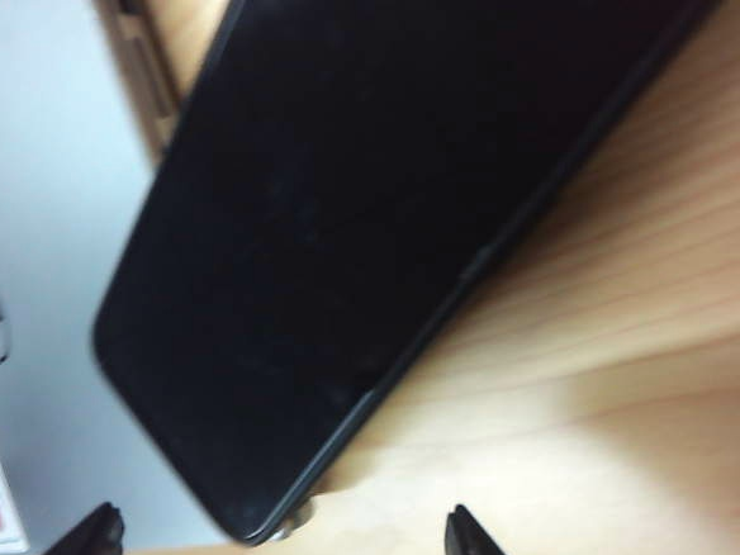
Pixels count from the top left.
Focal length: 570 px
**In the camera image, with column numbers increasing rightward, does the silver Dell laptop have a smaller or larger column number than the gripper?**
smaller

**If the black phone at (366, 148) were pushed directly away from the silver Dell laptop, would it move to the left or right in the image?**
right

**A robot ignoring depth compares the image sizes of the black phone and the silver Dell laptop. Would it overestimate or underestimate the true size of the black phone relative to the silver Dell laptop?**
overestimate

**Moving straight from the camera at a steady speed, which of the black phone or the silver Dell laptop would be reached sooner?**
the black phone

